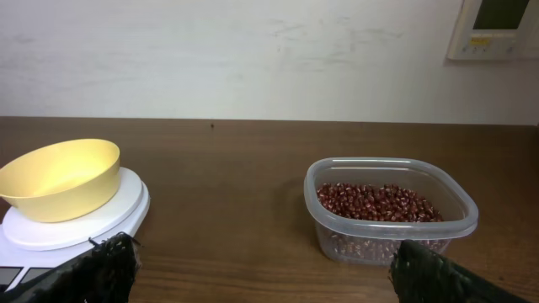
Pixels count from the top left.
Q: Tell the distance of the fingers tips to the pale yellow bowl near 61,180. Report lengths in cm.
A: 36.3
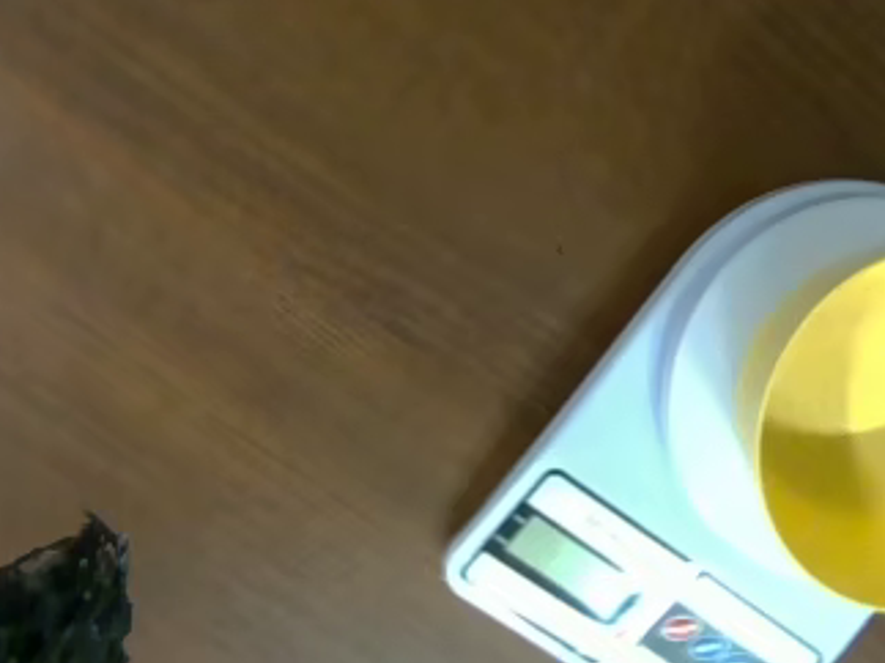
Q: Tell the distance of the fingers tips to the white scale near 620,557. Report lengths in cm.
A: 24.7
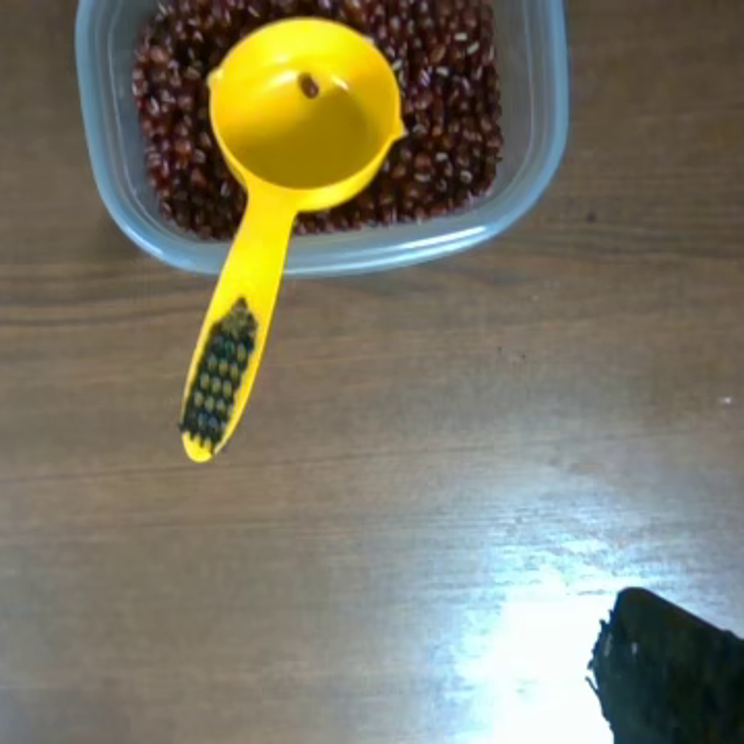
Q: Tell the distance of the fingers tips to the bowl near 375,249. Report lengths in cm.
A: 15.9
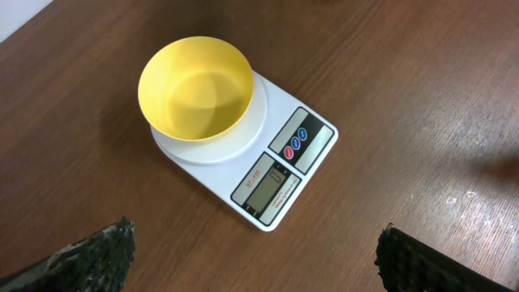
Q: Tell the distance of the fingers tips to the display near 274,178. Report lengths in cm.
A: 21.4
